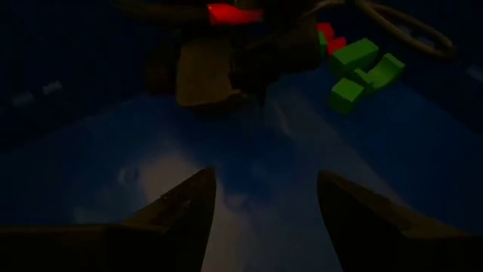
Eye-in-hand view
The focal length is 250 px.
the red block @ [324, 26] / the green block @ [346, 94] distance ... 15 centimetres.
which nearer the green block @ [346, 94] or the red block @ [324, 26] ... The green block.
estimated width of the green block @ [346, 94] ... 3 centimetres.
